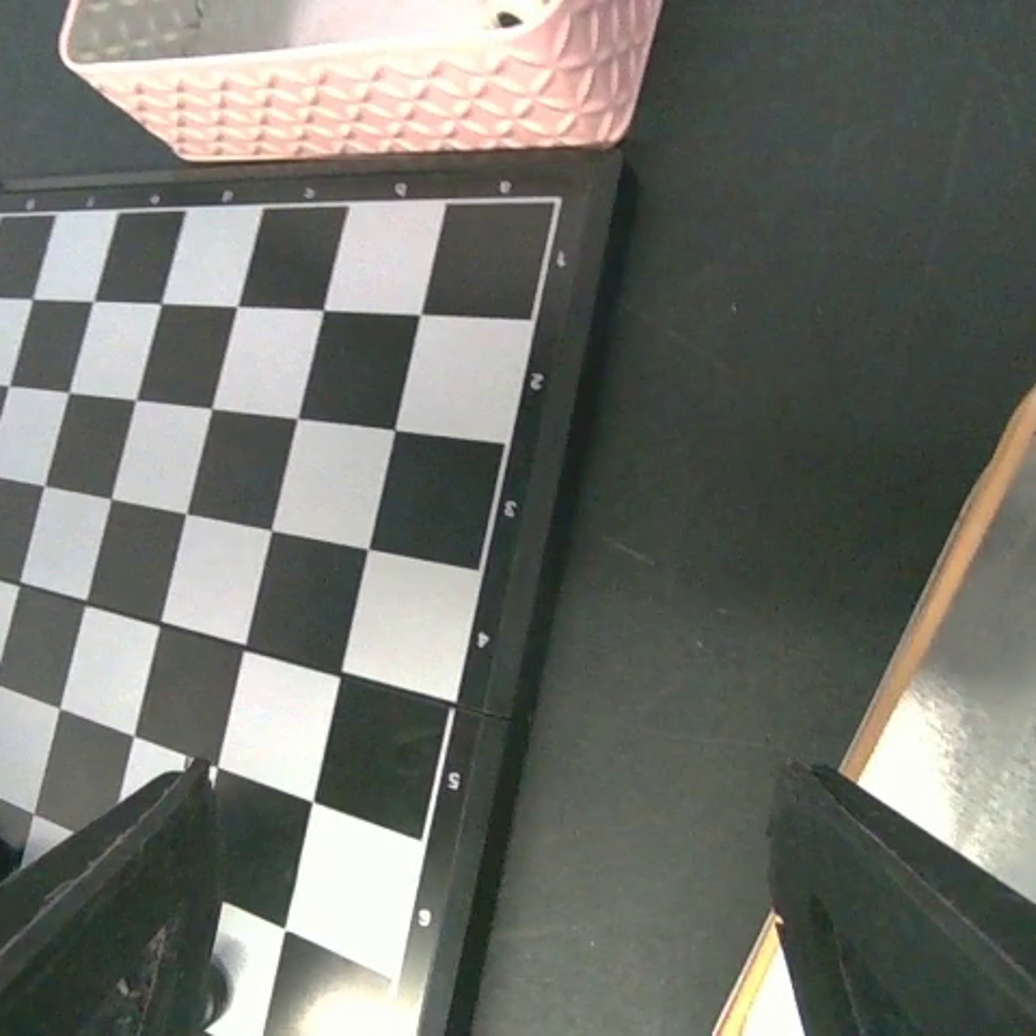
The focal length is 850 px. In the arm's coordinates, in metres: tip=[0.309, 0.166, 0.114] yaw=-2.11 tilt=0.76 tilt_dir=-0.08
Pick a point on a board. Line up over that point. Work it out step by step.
Board: pixel (212, 475)
Where the gripper would land: (676, 760)
Error right in the image ~ -0.125 m
Error up in the image ~ 0.077 m
Image right, in the arm's axes = (cos(yaw), sin(yaw)) = (cos(-2.11), sin(-2.11)) = (-0.513, -0.858)
Image up, in the arm's axes = (-sin(yaw), cos(yaw)) = (0.858, -0.513)
Move = error right * image right + error up * image up = -0.125 * (-0.513, -0.858) + 0.077 * (0.858, -0.513) = (0.130, 0.068) m
Goal = tip + move = (0.309, 0.166) + (0.130, 0.068) = (0.439, 0.234) m
Length of the move = sqrt(0.130**2 + 0.068**2) = 0.147 m
Lined up already (within 0.02 m)? 0.147 >= 0.02, so no
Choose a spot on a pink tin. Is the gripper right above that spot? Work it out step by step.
Pink tin: pixel (223, 76)
Where the gripper would land: (676, 760)
Error right in the image ~ -0.105 m
Error up in the image ~ 0.182 m
Image right, in the arm's axes = (cos(yaw), sin(yaw)) = (cos(-2.11), sin(-2.11)) = (-0.513, -0.858)
Image up, in the arm's axes = (-sin(yaw), cos(yaw)) = (0.858, -0.513)
Move = error right * image right + error up * image up = -0.105 * (-0.513, -0.858) + 0.182 * (0.858, -0.513) = (0.210, -0.003) m
Goal = tip + move = (0.309, 0.166) + (0.210, -0.003) = (0.519, 0.163) m
Length of the move = sqrt(0.210**2 + (-0.003)**2) = 0.210 m
Lined up (within 0.02 m)? 0.210 >= 0.02, so no
